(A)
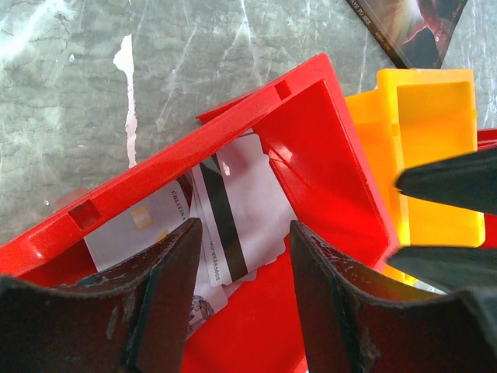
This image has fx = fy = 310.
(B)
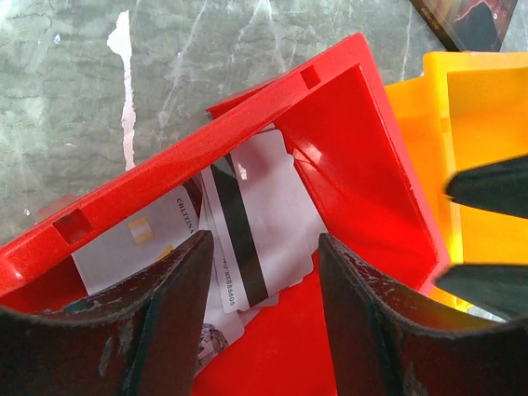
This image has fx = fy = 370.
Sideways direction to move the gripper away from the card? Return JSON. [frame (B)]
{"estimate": "right"}

